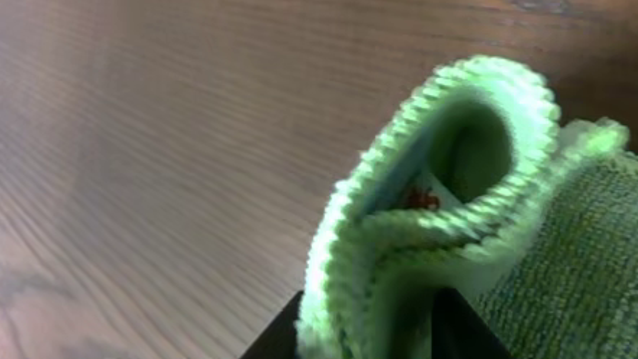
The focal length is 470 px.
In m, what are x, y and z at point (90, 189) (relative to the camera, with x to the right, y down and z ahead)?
(-0.121, 0.005, 0.264)

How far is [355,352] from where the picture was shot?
69 mm

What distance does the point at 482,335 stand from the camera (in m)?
0.075

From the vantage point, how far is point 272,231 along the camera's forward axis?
0.184 m

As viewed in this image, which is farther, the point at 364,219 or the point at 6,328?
the point at 6,328

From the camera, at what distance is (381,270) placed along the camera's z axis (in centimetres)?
8.0

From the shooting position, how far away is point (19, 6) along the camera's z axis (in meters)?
0.326

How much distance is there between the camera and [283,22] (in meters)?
0.184

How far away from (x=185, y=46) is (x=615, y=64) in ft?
0.584

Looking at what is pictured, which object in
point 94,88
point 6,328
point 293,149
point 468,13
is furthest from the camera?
point 6,328

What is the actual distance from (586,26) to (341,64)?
0.265ft

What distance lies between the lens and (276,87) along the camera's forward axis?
0.185 meters

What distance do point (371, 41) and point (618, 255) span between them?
3.97 inches

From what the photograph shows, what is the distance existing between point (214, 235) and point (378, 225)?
0.136 meters

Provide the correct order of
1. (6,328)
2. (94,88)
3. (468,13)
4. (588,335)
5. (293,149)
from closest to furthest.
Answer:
(588,335)
(468,13)
(293,149)
(94,88)
(6,328)

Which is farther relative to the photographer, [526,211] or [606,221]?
[606,221]

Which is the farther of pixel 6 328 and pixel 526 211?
pixel 6 328

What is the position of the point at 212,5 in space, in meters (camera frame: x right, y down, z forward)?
(-0.046, -0.077, 0.209)

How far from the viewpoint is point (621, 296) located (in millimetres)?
99

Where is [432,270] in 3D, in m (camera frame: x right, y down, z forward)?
(0.020, 0.016, 0.082)

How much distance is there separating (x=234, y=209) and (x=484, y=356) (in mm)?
143

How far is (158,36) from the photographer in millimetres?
233

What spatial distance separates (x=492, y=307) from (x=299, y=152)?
9.1 cm
